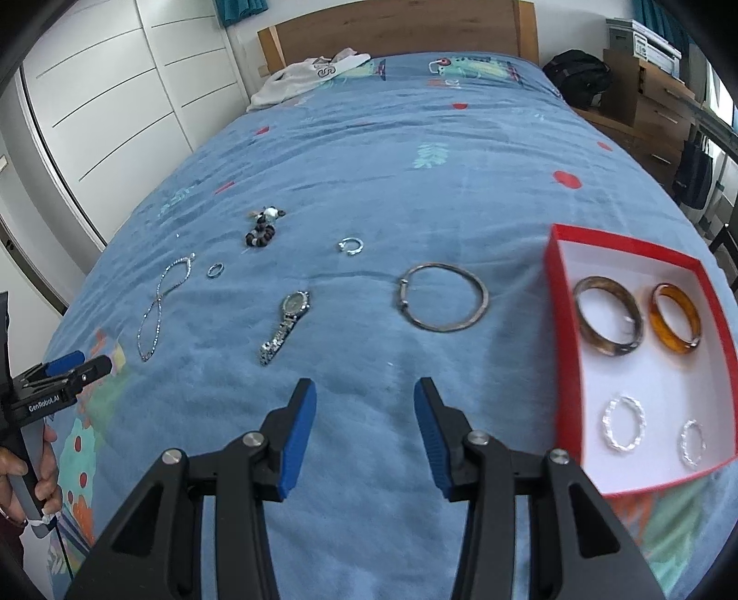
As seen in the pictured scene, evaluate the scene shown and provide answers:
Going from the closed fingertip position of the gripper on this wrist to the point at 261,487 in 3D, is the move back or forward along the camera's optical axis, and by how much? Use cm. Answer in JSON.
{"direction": "back", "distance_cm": 7.0}

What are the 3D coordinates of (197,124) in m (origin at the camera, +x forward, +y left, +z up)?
(1.103, 0.918, 1.024)

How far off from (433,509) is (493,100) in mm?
860

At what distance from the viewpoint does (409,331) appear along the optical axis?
195 mm

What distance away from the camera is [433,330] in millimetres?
192

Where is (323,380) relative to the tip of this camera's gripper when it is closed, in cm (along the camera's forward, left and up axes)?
(5.7, 2.9, -1.1)

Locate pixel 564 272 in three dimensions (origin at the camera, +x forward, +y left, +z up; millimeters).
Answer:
(160, -139, 27)

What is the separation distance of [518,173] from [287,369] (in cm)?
35.9

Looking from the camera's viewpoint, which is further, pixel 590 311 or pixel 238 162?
pixel 238 162

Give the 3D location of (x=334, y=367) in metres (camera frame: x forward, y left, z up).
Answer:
(0.191, 0.021, -0.039)

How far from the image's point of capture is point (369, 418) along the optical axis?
0.537 ft

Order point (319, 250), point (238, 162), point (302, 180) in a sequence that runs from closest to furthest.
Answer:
point (319, 250), point (302, 180), point (238, 162)

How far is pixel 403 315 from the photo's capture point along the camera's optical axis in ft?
0.672

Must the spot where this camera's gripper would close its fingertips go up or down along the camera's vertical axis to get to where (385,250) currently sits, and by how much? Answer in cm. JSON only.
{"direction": "up", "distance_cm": 9.0}

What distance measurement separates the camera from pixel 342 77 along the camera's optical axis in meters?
0.917

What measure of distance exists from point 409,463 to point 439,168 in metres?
0.341

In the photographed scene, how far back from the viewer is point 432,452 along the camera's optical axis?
80mm

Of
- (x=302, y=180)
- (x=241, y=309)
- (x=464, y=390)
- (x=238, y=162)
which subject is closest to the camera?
(x=464, y=390)

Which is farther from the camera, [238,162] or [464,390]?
[238,162]

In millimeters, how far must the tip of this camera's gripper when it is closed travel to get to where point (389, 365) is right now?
54

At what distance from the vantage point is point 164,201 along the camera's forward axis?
519 mm

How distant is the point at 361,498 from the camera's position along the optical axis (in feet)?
0.445

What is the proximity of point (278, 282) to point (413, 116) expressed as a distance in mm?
486

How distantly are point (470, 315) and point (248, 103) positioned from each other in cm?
210.0

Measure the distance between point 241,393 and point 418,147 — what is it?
41.0cm

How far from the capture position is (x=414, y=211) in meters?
0.278

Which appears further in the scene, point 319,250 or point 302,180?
point 302,180
